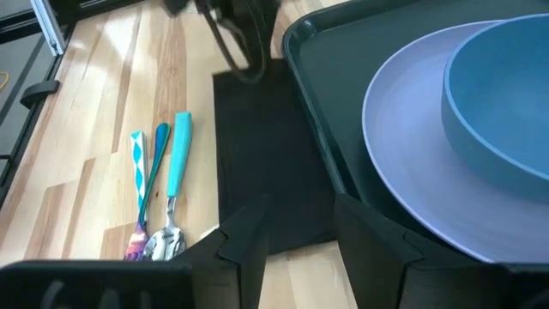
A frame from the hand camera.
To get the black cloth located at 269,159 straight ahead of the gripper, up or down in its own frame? down
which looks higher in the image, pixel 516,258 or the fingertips The fingertips.
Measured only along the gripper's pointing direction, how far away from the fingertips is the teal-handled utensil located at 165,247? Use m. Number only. 0.112
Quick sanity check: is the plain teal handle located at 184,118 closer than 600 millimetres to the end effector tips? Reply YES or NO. YES.
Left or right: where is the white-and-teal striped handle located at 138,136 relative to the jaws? left
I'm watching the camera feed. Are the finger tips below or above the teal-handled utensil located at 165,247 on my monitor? Above.
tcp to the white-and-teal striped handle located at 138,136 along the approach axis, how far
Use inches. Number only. 8.9
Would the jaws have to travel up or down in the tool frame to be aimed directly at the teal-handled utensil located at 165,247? down
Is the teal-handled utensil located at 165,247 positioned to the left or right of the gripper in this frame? left
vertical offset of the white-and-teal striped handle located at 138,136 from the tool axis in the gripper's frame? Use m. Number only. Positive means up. -0.038
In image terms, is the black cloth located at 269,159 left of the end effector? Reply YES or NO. YES.
